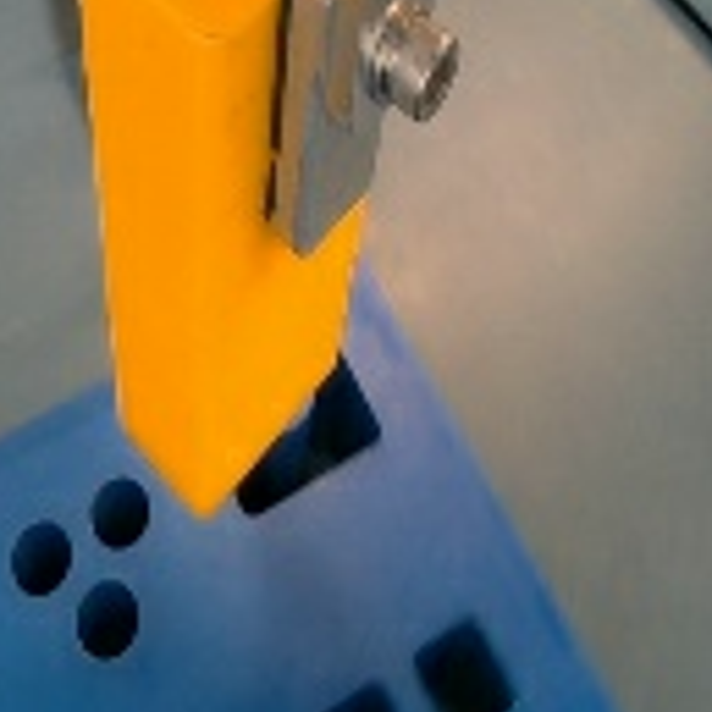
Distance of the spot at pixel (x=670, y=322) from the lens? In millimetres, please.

Somewhere near 382 millimetres.

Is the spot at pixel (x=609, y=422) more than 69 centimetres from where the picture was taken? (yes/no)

No.

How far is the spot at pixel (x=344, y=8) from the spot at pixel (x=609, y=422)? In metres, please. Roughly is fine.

Looks like 0.27 metres.

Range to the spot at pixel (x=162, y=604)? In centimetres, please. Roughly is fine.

I'd say 26 centimetres.

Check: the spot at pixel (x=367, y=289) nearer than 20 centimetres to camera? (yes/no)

No.

